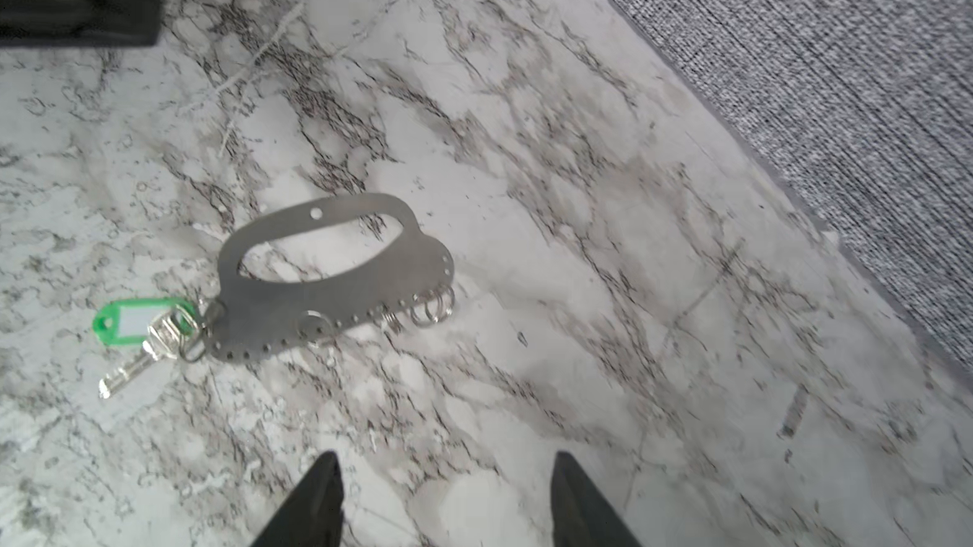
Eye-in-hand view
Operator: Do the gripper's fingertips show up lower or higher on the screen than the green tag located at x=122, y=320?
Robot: lower
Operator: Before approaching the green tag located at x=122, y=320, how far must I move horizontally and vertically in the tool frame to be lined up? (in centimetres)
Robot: 17.7 centimetres left and 5.2 centimetres down
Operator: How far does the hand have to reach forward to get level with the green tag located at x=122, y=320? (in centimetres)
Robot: ~12.5 centimetres
